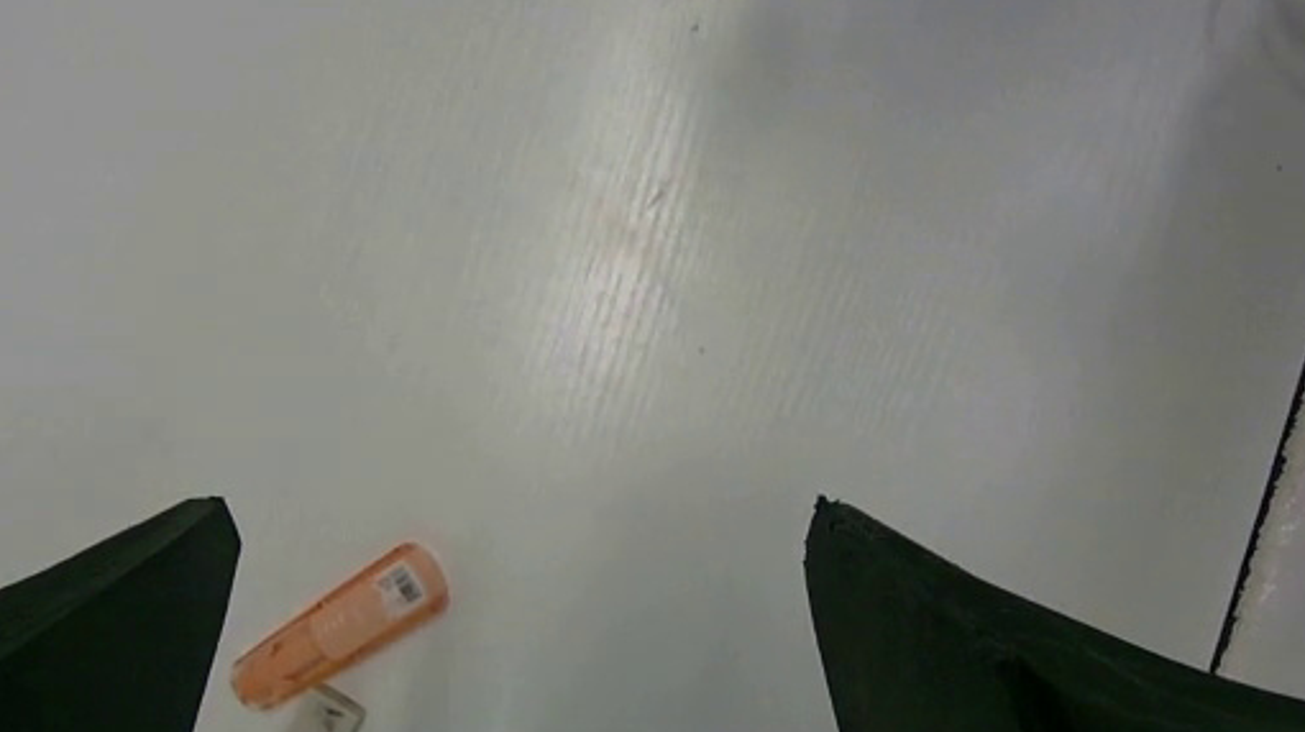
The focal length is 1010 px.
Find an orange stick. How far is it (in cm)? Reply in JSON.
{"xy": [341, 628], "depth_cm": 35.5}
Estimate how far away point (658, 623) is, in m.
0.356
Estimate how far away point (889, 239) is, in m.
0.357
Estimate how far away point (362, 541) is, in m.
0.366
